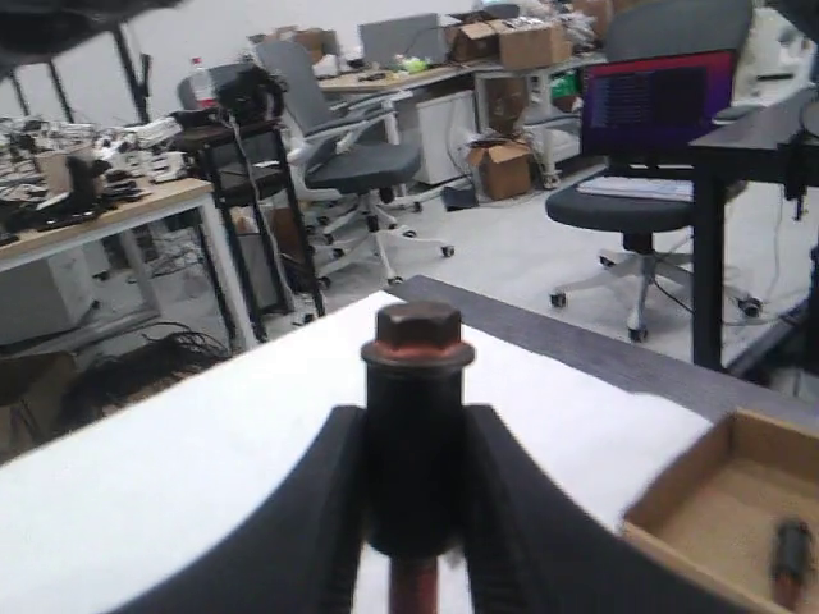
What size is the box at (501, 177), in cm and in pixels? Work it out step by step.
True size ~ 30.7 cm
Edges: (497, 145), (505, 197)
Size in the image = sqrt((505 - 497)**2 + (197 - 145)**2) = 53 px
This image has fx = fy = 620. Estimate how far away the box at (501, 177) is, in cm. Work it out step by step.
Depth = focal length * true size / size in the image = 620 * 30.7 / 53 = 359.1 cm
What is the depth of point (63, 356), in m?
2.124
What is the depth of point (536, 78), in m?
3.687
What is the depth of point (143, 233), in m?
3.474
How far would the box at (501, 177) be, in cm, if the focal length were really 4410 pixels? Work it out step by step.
Depth = focal length * true size / size in the image = 4410 * 30.7 / 53 = 2554.5 cm
